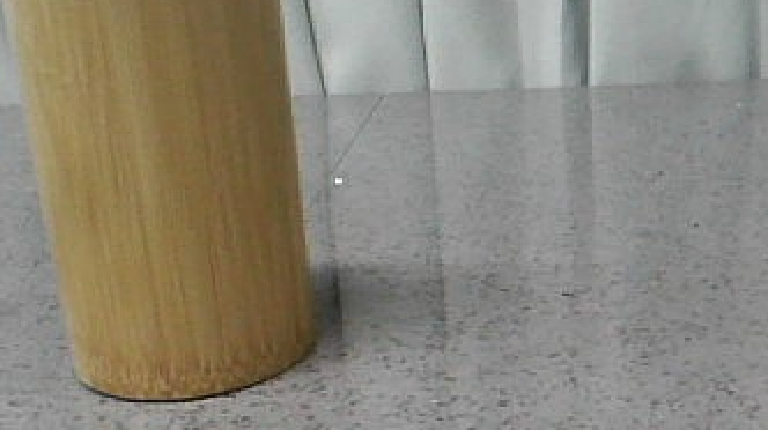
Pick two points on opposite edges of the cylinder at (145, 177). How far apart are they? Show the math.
Physical size ≈ 7.8 cm
Endpoints: (39, 192), (296, 156)
Size in the image = √((296 − 39)² + (192 − 156)²) = 260 px
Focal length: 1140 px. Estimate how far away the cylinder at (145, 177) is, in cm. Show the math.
Distance from the camera = focal length × physical size / size in the image = 1140 × 7.8 / 260 = 34.2 cm
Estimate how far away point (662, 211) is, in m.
0.519
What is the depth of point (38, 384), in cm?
38.2
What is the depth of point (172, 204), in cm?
34.0
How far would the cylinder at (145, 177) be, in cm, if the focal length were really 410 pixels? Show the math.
Distance from the camera = focal length × physical size / size in the image = 410 × 7.8 / 260 = 12.3 cm
